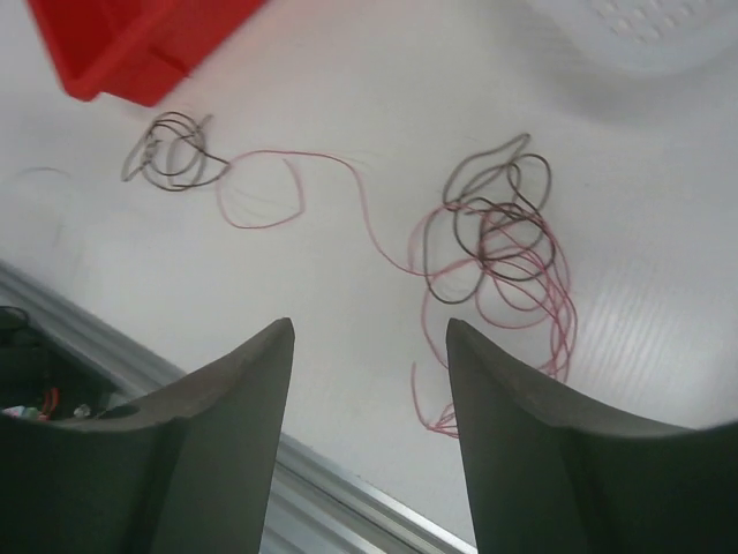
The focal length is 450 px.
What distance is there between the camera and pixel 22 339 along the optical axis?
1.522ft

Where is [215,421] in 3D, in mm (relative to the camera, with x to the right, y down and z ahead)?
(-28, 25, 80)

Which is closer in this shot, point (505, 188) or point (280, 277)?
point (505, 188)

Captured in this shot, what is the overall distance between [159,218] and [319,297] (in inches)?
7.30

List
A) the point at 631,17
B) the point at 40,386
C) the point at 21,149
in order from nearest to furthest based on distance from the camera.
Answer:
the point at 631,17
the point at 40,386
the point at 21,149

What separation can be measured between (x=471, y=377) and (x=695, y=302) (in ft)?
0.76

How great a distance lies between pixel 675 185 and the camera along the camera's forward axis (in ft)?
0.90

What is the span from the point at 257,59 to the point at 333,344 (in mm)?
255

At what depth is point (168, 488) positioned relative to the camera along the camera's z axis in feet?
0.20

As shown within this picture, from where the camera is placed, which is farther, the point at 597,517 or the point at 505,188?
the point at 505,188

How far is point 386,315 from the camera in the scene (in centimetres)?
33.9

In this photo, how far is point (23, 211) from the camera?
1.632 ft

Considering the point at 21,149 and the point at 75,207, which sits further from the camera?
the point at 21,149

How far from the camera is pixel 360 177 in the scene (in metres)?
0.35

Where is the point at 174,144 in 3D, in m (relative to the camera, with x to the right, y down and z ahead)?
(-0.183, -0.129, 0.419)

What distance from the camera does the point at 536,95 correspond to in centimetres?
30.5

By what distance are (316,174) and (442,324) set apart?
15.7 cm

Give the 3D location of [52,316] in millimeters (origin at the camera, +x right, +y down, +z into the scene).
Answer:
(-339, 36, 475)

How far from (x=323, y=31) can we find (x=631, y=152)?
253mm

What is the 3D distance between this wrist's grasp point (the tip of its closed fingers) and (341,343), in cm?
20.6

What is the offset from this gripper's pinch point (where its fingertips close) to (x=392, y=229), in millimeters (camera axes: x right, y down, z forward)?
(18, -58, 190)

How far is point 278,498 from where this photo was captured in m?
0.37

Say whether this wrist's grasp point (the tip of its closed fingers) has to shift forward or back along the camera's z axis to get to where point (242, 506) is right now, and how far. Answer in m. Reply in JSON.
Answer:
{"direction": "back", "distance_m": 0.054}

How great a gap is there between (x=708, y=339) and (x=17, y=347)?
57.8cm

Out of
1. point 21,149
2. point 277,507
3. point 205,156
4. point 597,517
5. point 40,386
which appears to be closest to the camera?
point 597,517

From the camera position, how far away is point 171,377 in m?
0.41

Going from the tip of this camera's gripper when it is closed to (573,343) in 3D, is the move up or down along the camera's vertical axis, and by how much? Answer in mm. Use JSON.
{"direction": "down", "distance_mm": 22}
